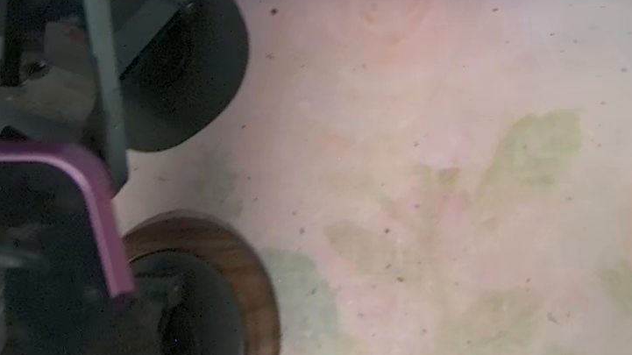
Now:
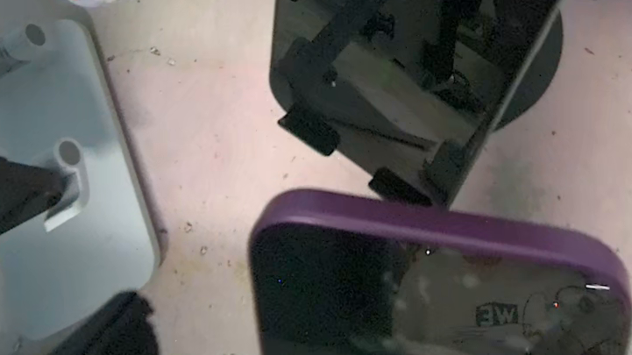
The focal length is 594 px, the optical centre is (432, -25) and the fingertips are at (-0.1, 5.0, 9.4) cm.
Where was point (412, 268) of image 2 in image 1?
out of view
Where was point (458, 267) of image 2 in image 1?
out of view
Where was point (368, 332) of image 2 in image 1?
out of view
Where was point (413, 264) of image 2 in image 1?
out of view
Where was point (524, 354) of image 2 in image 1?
[38, 237]
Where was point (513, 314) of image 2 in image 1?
[23, 202]
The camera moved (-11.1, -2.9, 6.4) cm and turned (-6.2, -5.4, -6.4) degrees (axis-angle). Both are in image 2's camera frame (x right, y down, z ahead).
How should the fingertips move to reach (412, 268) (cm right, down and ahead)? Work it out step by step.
In image 1: out of view, so can't triangulate
Estimated depth ≈ 10.5 cm
Right of the camera ≈ -0.4 cm
Down from the camera ≈ 4.8 cm
Offset = (right, down, depth) - fingertips = (-0.4, 4.8, 10.5) - (-0.1, 5.0, 9.4) = (-0.3, -0.2, 1.1) cm
Between the fingers? maybe
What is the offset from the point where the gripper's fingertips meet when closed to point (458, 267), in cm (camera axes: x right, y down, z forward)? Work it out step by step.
In image 1: out of view, so can't triangulate
Estimated depth ≈ 10.3 cm
Right of the camera ≈ 0.4 cm
Down from the camera ≈ 4.7 cm
Offset = (right, down, depth) - fingertips = (0.4, 4.7, 10.3) - (-0.1, 5.0, 9.4) = (0.5, -0.3, 0.9) cm
Between the fingers? maybe
